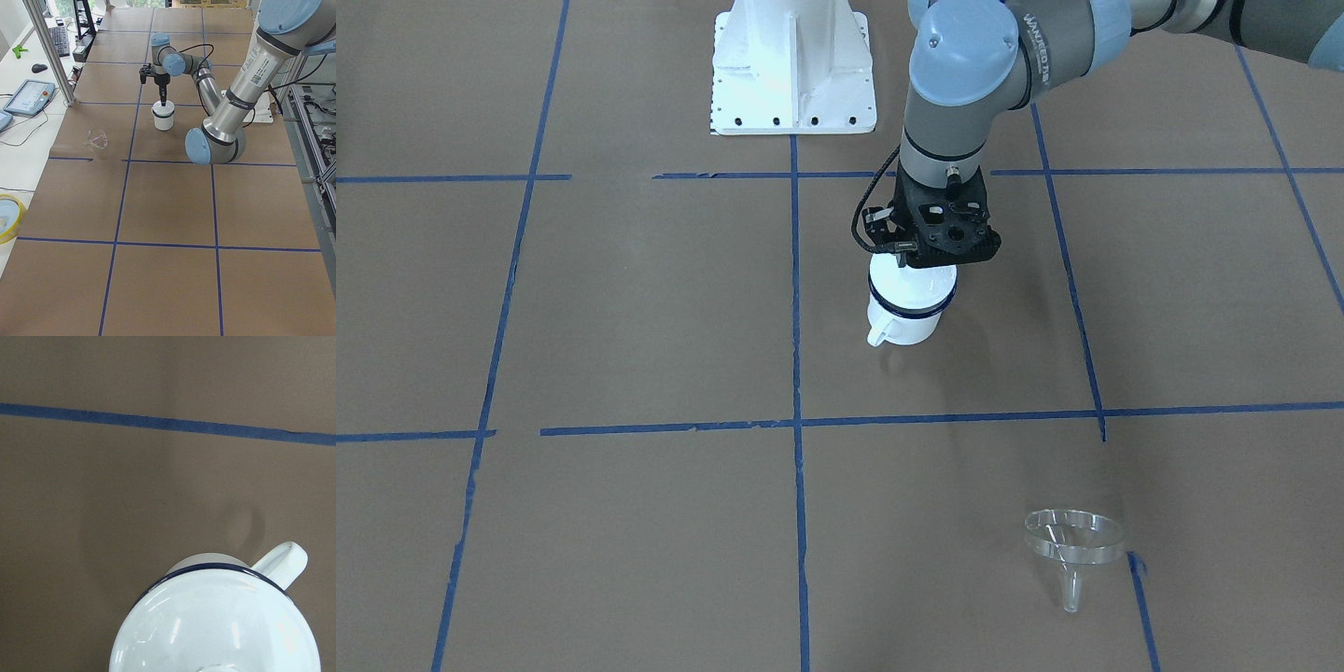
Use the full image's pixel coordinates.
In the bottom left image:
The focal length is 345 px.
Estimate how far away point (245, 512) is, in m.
0.291
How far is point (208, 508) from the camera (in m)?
0.292
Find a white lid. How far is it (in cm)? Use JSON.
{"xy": [218, 632], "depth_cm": 15.9}
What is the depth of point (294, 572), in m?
0.220
